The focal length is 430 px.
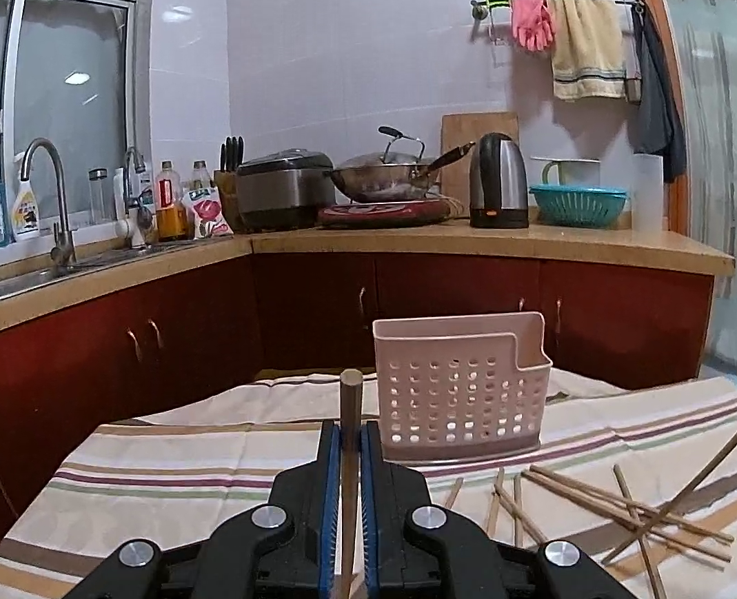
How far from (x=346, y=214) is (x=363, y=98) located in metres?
0.637

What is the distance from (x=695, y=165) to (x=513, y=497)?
5.034 feet

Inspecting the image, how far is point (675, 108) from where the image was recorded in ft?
2.982

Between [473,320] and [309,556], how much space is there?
15.98 inches

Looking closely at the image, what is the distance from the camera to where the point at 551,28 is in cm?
100.7

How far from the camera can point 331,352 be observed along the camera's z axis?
1.059 m

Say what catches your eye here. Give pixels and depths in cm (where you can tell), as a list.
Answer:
- pink basket [460, 392]: 40.4 cm
- counter [158, 492]: 37.7 cm
- chopstick [347, 471]

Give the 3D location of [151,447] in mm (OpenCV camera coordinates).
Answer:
(-272, 183, 460)

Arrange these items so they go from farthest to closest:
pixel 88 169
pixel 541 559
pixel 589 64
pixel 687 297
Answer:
pixel 88 169 > pixel 589 64 > pixel 687 297 > pixel 541 559

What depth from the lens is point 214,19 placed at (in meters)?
1.531

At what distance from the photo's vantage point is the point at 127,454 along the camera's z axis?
443 mm

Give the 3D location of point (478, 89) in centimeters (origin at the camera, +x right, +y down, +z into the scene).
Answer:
(36.7, -69.8, 125.4)

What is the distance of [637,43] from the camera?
0.934 metres

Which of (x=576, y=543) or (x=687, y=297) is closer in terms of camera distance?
(x=576, y=543)

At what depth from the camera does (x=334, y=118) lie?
1.505 m

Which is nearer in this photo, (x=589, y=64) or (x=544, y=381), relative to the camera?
(x=544, y=381)

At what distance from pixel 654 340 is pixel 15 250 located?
162.9cm

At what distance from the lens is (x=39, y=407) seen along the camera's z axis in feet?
1.855
